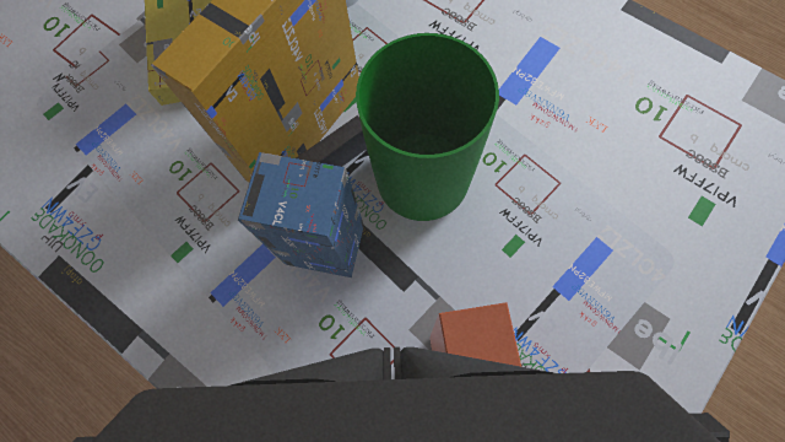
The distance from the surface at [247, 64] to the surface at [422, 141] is 17.9 cm.
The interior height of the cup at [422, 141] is 12.6 cm.
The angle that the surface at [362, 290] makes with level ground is 0°.
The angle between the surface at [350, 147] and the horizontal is 89°.
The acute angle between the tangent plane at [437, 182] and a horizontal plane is 89°.
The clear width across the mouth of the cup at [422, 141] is 8.3 cm.
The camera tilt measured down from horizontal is 72°.
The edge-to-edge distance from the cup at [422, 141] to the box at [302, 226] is 2.3 cm.
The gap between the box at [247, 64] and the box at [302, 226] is 2.7 cm.
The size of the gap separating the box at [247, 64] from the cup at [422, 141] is 5.1 cm.
